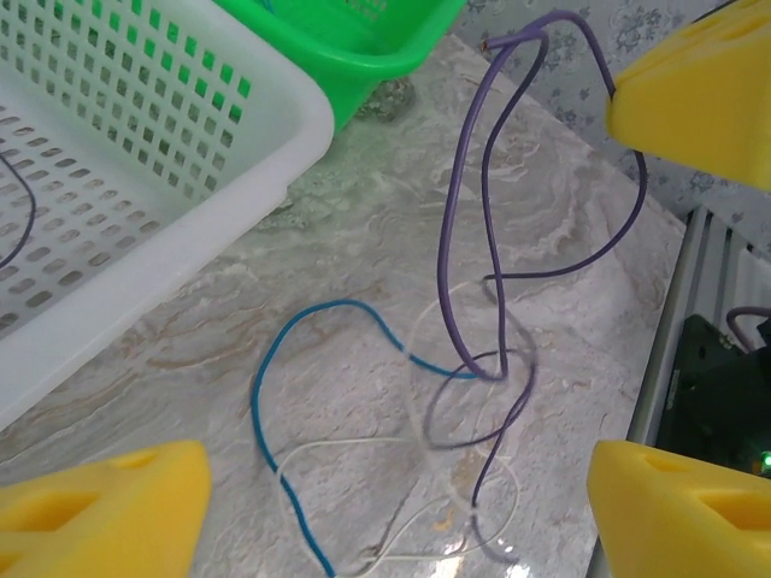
How big is the gap between the gripper tips and the green plastic basket at pixel (381, 27)?
=> I'd put it at 44.9 cm.
How big is the gap between the gripper tips and the white basket at pixel (159, 129)?
=> I'd put it at 22.4 cm.
